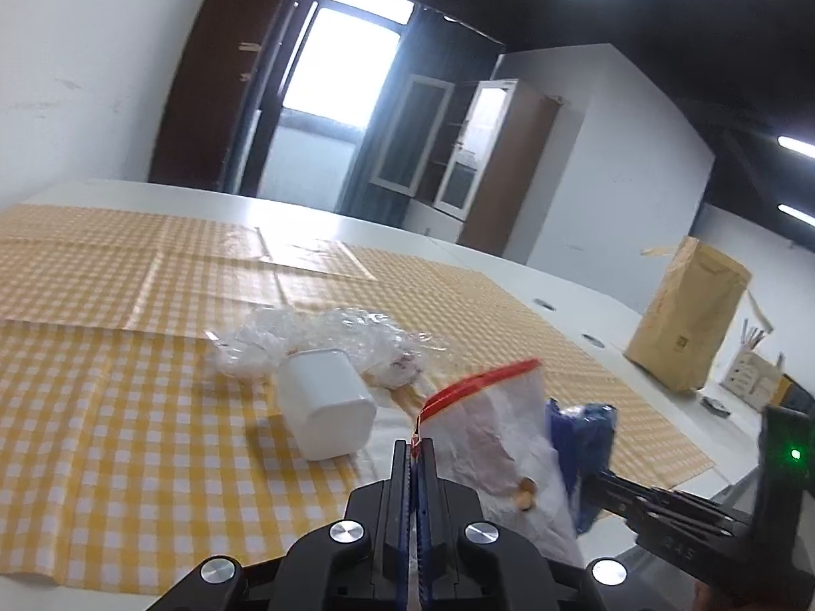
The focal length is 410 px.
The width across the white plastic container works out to 64 millimeters.
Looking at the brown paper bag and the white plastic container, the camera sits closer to the white plastic container.
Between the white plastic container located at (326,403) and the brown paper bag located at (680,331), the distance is 826 millimeters.
